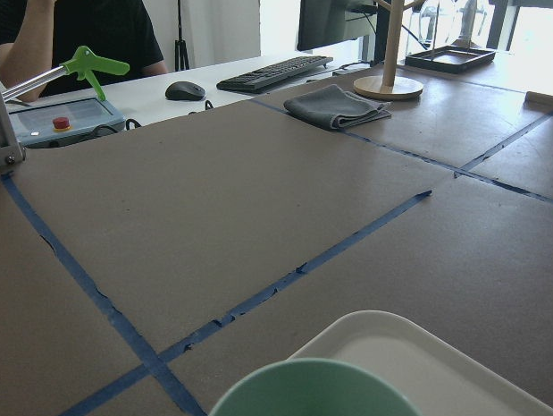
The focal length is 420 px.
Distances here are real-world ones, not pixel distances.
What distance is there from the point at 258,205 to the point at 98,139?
0.977ft

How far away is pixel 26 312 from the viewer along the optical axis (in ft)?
0.971

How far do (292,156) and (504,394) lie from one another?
0.361 metres

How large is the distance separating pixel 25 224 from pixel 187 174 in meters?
0.172

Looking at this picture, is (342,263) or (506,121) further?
(506,121)

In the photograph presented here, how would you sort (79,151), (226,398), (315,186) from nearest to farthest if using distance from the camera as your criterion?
(226,398)
(315,186)
(79,151)

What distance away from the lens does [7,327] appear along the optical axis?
0.931 ft

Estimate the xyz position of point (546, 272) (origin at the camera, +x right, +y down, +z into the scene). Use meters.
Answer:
(0.213, 0.051, 0.325)

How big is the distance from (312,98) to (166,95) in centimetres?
55.4

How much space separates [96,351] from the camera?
26.6 centimetres

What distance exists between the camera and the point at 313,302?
301 millimetres

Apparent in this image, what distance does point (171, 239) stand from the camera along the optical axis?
373 mm

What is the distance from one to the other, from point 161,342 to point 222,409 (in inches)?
4.93

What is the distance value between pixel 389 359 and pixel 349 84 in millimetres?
671

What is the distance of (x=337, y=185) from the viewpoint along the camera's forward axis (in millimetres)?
457

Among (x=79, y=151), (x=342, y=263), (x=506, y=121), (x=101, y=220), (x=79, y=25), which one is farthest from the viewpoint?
(x=79, y=25)

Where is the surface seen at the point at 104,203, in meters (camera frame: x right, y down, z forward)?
(-0.177, -0.005, 0.430)

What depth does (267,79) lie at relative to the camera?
1.153m

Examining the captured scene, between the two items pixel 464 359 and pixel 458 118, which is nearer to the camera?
pixel 464 359

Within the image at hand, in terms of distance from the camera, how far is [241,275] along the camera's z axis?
1.078ft

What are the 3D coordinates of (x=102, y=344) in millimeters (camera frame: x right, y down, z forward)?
(-113, 89, 270)

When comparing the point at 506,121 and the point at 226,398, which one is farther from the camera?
the point at 506,121

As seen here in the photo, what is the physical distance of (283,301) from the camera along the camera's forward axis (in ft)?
0.994
